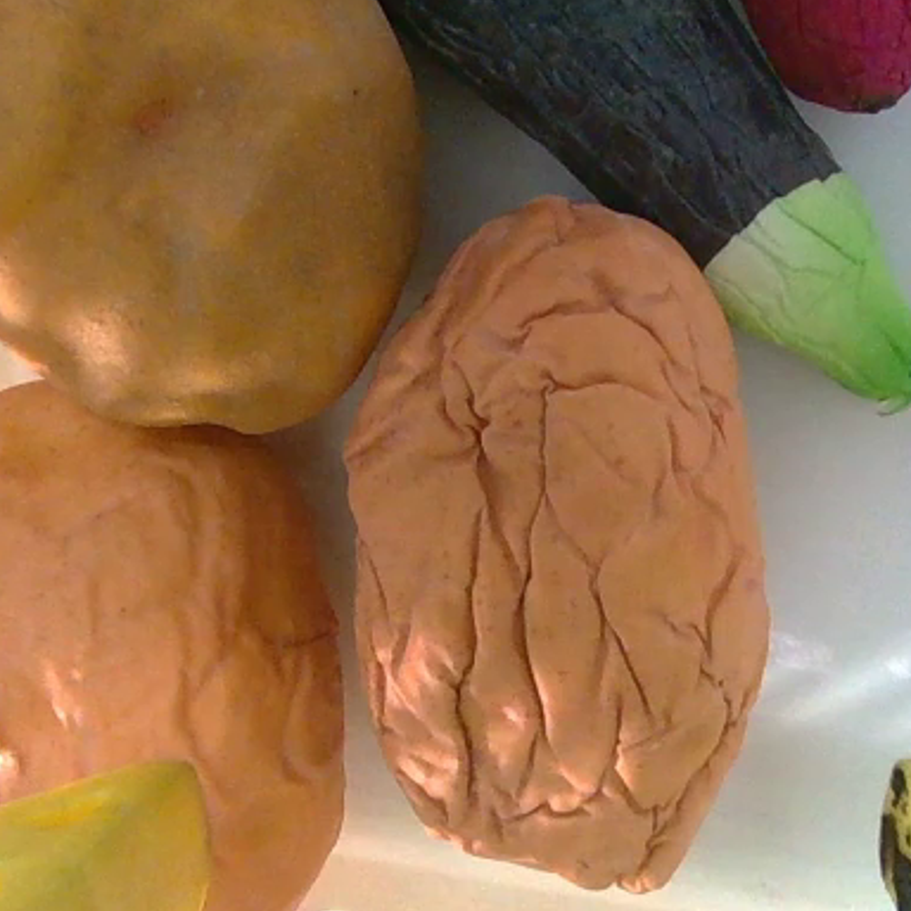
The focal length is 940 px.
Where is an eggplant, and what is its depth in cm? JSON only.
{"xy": [587, 29], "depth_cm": 10.2}
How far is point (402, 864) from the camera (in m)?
0.174
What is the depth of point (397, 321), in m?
0.138
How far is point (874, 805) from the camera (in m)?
0.149
